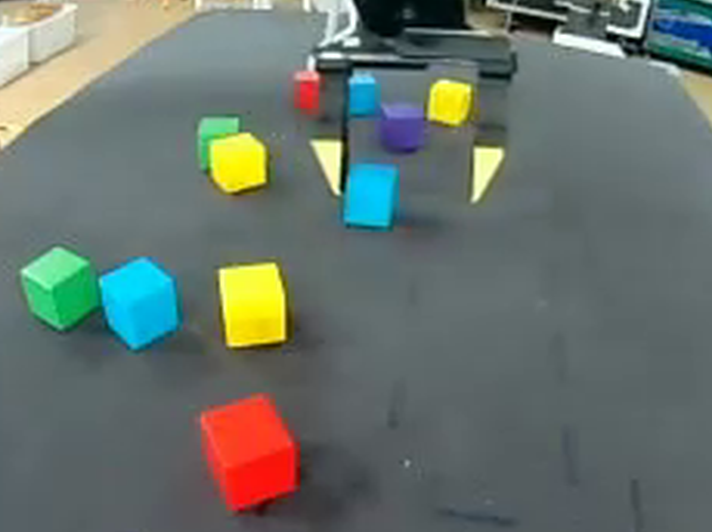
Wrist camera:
Question: If you sort the yellow cube at [252, 292] and the green cube at [60, 286] by negative x ascending, which is at index 0, the green cube at [60, 286] or the yellow cube at [252, 292]?
Answer: The yellow cube.

Question: Suppose a toy car drives from the blue cube at [143, 307] straight to the photo's right side. Does it have to cross the middle of the photo?
Answer: Yes.

Question: In standard image coordinates, where y grows downward, which of the red cube at [252, 450] or the yellow cube at [252, 292] has the larger y value?
Answer: The red cube.

Question: A tight bounding box around the yellow cube at [252, 292] must grow to also include the green cube at [60, 286]. Which side edge has to be pushed outward, the right or left one?
Answer: Left.

Question: Between the blue cube at [143, 307] and the red cube at [252, 450], which has the larger pixel column number, counting from the image's left edge: the red cube at [252, 450] or the blue cube at [143, 307]?
Answer: The red cube.

